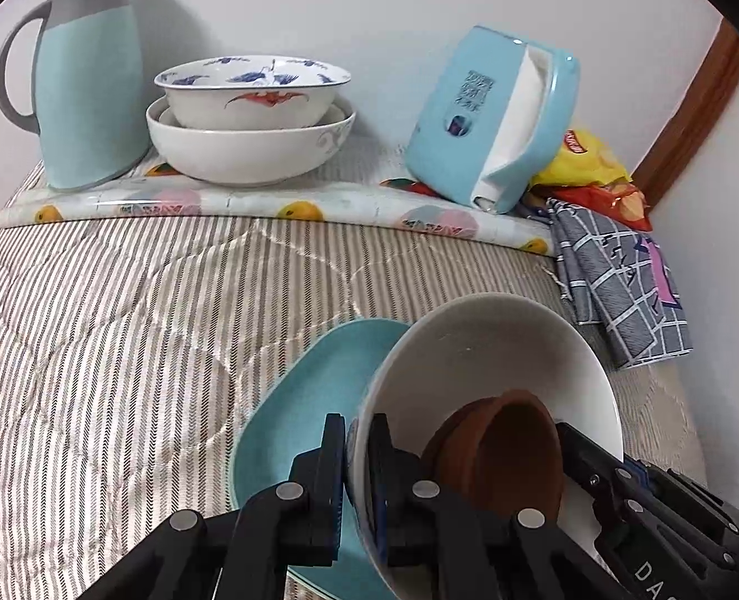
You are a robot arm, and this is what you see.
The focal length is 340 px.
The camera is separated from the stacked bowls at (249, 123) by 221 mm.
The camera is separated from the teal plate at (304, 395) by 169 mm.
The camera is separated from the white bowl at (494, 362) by 138 mm.
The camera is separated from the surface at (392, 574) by 67 mm.
